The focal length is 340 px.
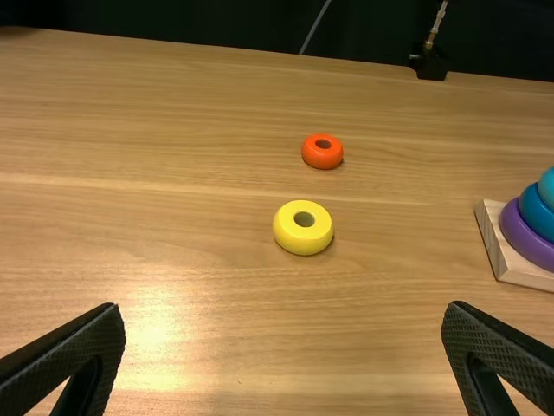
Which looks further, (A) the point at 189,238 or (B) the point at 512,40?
(B) the point at 512,40

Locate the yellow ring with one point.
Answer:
(294, 239)

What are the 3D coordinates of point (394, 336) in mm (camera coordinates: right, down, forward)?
(76, 86, 223)

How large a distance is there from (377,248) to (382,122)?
0.704 feet

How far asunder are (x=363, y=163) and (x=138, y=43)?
40.9 cm

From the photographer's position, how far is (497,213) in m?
0.296

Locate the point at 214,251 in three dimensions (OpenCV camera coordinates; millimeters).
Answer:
(-50, 35, 258)

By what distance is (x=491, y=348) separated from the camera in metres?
0.065

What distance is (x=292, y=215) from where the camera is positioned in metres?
0.267

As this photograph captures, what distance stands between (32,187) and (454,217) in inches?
14.76

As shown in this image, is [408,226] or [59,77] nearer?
[408,226]

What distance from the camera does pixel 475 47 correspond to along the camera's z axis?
661 mm

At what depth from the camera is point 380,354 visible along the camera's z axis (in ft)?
0.699

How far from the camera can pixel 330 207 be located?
307 mm

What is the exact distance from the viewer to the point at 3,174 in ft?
0.954

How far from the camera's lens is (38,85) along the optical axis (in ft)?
1.330

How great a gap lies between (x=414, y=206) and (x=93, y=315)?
0.299 metres

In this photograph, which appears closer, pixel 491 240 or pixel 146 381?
pixel 146 381
